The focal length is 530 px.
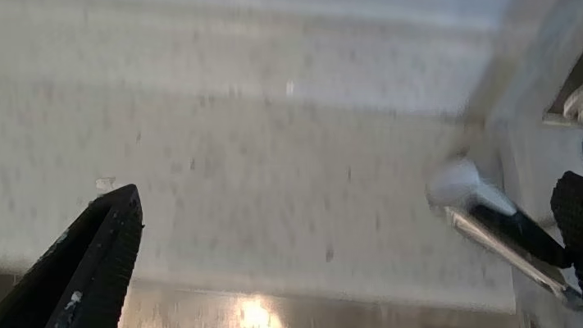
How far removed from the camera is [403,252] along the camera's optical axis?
224mm

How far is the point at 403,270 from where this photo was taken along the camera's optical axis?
0.222 m

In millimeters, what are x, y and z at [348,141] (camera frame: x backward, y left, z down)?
(-247, -26, -10)

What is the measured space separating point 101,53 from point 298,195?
4.65 inches

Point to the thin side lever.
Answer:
(496, 221)

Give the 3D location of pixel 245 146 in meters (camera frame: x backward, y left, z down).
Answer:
(-0.245, 0.021, -0.008)

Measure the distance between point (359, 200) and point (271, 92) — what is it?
68mm

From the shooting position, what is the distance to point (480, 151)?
246mm

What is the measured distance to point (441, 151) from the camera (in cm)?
24.5

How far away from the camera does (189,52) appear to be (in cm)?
26.0

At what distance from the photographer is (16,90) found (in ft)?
0.836

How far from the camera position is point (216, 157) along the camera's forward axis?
0.242 metres

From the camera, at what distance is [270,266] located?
22.2cm

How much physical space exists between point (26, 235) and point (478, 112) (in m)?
0.209

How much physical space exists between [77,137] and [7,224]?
0.048 meters
